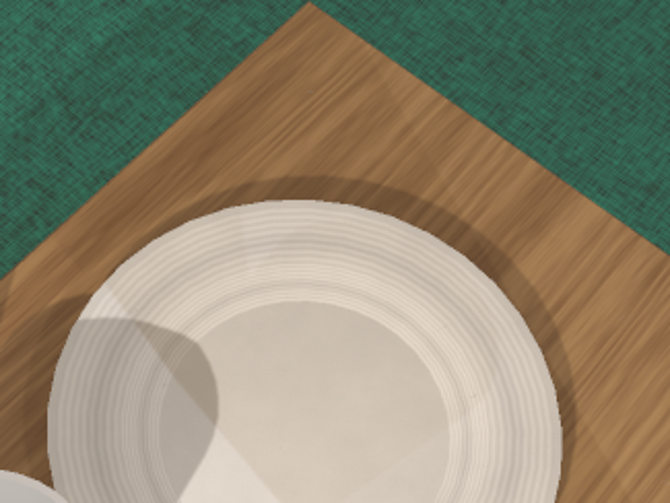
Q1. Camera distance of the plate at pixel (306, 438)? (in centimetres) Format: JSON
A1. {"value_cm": 59.7}

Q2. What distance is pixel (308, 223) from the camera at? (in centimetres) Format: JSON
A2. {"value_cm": 64.0}

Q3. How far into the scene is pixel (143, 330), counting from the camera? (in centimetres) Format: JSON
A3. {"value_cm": 60.8}

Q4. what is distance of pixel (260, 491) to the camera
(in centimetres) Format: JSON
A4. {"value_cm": 58.3}

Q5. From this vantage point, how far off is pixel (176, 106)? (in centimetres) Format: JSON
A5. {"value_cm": 147.6}

